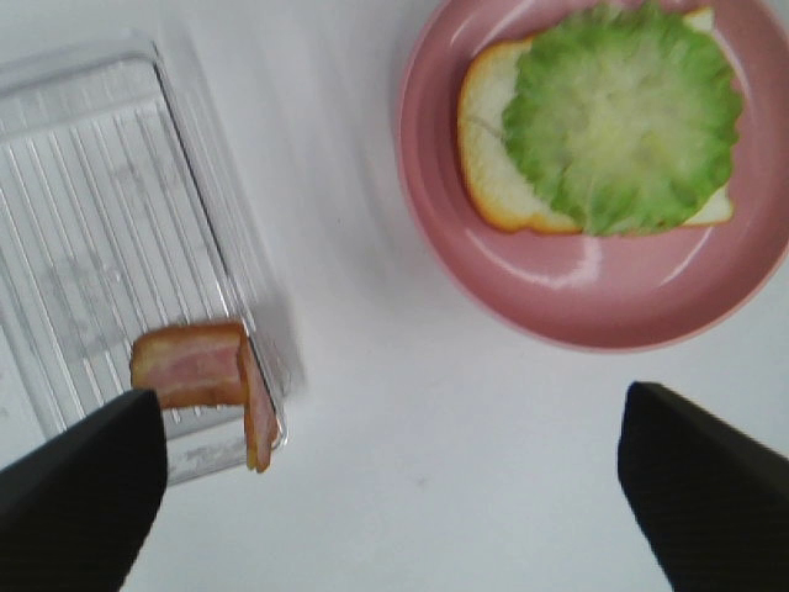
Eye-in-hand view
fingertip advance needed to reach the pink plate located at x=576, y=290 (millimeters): 189
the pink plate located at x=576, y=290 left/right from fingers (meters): right 0.099
